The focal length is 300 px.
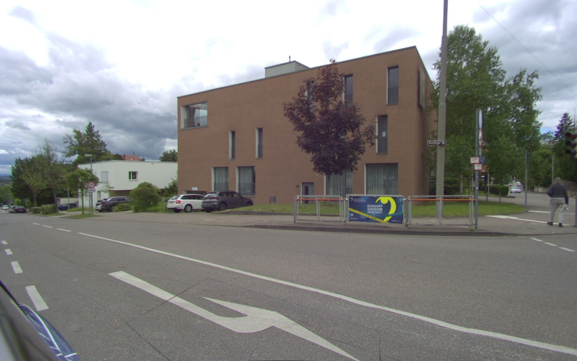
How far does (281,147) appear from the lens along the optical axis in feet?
80.7

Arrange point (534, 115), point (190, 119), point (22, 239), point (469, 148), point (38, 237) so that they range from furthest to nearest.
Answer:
point (190, 119) → point (469, 148) → point (534, 115) → point (38, 237) → point (22, 239)

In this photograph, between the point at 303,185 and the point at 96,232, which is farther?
the point at 303,185

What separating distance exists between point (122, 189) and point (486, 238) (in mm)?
50994

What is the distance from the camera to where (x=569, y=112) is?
260 feet

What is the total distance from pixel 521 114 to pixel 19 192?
84.4 meters

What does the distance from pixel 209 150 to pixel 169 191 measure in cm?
2113

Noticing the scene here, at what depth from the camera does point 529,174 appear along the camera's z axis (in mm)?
19664

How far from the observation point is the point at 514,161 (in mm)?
17607

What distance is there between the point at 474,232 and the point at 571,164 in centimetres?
6075

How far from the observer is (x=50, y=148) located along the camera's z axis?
35.6 metres

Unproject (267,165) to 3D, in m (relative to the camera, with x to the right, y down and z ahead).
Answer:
(-1.39, -1.14, 25.33)

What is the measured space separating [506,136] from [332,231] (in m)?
14.4

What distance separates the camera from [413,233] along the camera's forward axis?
9.35 meters

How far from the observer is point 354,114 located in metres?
15.7

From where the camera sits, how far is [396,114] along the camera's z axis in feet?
64.8

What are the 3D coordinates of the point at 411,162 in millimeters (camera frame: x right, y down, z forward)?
(8193, -1029, 19267)

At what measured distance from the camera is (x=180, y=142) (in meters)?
31.3

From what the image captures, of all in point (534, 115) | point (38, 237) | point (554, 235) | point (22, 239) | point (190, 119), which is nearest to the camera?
point (554, 235)

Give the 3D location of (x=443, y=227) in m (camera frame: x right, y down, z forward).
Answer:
(5.28, 1.55, 9.93)

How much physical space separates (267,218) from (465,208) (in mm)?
10041

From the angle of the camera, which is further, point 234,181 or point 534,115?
point 234,181

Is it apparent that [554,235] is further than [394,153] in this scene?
No
